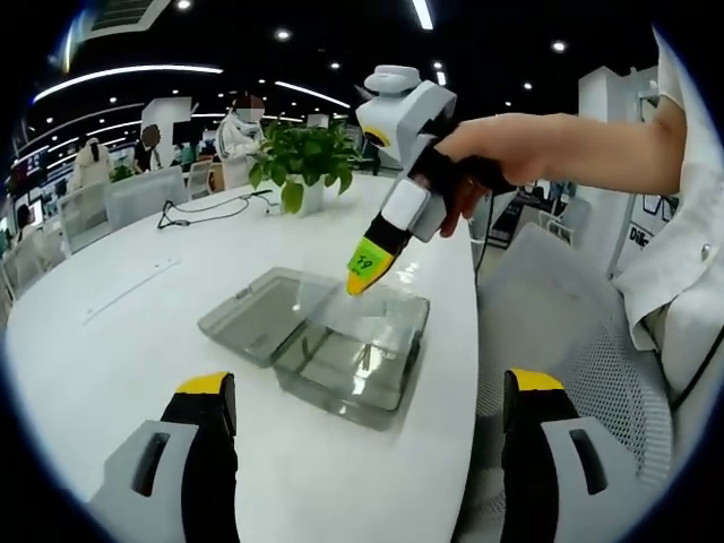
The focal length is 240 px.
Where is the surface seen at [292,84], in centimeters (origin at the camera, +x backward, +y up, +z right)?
(-370.4, 391.8, -157.2)

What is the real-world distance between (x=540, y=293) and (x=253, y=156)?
1.55 metres

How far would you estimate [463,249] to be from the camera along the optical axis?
0.57m

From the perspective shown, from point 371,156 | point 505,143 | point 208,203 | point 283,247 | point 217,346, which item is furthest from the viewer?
point 371,156

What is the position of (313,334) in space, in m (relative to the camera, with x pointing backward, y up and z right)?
(-0.252, -0.071, -0.059)

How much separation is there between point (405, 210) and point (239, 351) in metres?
0.20

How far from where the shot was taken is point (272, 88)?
375.7cm

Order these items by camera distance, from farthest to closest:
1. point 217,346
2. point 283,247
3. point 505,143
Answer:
point 283,247
point 217,346
point 505,143

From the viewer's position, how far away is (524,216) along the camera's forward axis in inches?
92.19

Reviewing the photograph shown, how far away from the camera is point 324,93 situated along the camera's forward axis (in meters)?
4.00

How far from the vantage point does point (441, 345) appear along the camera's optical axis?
0.28 metres

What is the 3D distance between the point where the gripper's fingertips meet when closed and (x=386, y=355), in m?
0.15

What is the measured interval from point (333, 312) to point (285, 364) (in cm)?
9.3

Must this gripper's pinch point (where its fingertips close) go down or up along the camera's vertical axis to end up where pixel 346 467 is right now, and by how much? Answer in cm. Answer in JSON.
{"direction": "down", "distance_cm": 9.8}

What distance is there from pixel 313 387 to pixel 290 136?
26.88 inches

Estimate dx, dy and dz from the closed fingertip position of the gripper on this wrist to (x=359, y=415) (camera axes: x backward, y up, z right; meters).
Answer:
(-0.071, -0.073, -0.011)

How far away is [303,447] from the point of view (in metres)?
0.15

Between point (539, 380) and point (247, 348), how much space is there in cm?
23.7

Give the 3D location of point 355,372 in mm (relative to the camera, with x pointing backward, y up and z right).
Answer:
(-232, -107, -12)

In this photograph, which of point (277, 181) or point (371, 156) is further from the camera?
point (371, 156)

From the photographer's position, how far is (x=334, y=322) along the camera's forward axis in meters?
0.28

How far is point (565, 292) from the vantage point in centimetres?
21.2

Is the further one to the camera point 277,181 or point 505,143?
point 277,181

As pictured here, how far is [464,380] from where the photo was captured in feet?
0.75

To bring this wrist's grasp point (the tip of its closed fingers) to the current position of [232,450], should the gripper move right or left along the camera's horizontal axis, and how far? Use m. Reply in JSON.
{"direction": "left", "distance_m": 0.051}

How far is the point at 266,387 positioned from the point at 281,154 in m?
0.62

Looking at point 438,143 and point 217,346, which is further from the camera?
point 217,346
